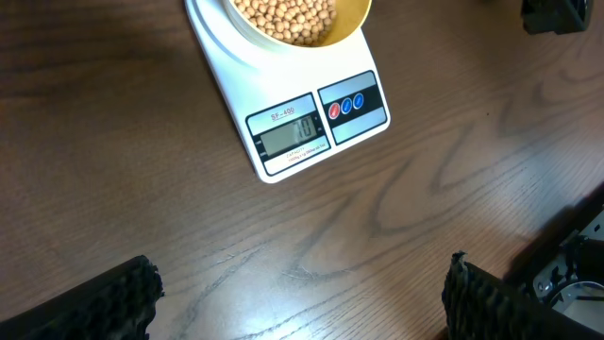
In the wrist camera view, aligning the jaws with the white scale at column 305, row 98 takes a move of 0.0cm to the right and 0.8cm up.
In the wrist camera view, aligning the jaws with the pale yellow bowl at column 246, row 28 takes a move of 4.1cm to the left and 6.7cm up.
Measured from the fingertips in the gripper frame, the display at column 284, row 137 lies 1.8cm to the left, 2.1cm down and 18.4cm forward.
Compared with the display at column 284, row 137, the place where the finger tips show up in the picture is lower.
